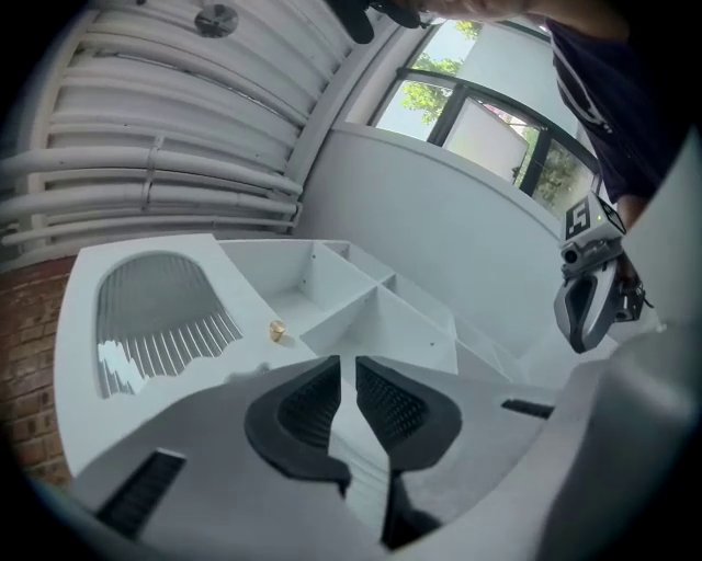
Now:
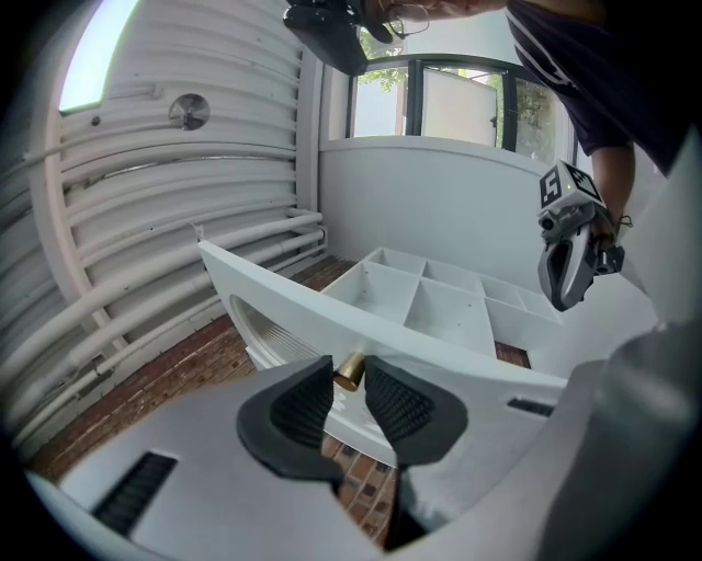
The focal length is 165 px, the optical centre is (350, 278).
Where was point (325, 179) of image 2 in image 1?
[324, 157]
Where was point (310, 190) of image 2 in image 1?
[304, 161]
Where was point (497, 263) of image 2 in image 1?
[474, 309]
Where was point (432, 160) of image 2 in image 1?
[442, 174]
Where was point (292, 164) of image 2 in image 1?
[298, 131]
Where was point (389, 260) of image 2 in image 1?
[352, 256]
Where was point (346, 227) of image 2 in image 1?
[324, 214]
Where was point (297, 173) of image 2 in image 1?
[299, 141]
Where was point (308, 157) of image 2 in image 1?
[317, 128]
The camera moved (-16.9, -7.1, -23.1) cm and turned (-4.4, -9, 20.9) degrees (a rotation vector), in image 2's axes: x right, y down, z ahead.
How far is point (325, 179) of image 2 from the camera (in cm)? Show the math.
Same point in image 1: (324, 157)
Lens distortion: too large to triangulate
Depth ≈ 143.9 cm
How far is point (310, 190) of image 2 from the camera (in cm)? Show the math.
Same point in image 1: (304, 161)
Lens distortion: too large to triangulate
Depth ≈ 143.7 cm
